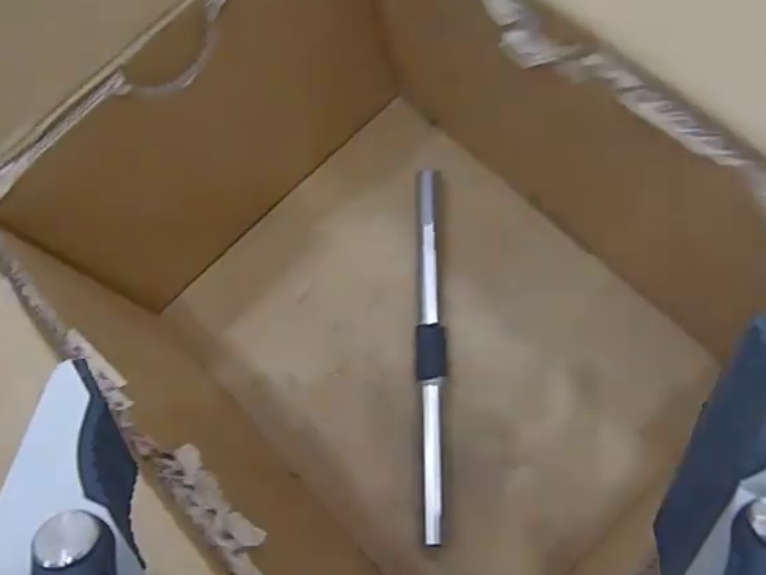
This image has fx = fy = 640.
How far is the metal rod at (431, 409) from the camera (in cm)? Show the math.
True size: about 22.0 cm
Edge pixels: (431, 170), (431, 546)
Size in the image = 546 - 170 = 376 px
Distance from the camera = focal length * true size / size in the image = 640 * 22.0 / 376 = 37.4 cm
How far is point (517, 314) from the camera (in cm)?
38.0
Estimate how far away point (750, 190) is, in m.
0.234
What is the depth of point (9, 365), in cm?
23.3
